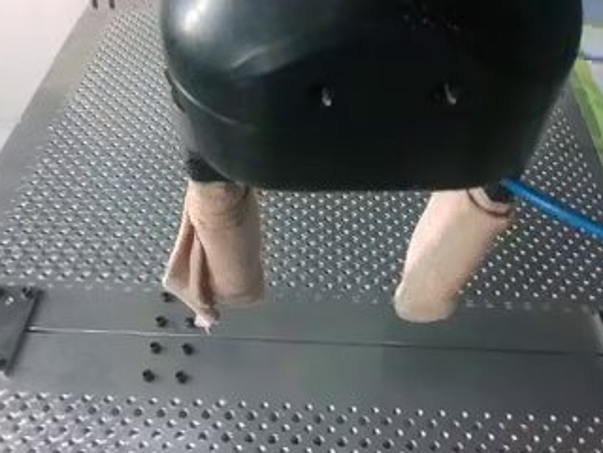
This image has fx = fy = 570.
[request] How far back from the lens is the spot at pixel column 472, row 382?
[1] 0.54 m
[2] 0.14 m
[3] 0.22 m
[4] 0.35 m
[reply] 1
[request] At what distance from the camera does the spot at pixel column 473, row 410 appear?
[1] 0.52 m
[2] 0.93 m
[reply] 1
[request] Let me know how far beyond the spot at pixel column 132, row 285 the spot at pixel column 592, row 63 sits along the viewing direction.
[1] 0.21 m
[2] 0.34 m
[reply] 2
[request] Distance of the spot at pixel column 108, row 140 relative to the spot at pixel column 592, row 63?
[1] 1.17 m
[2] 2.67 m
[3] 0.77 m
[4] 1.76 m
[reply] 3
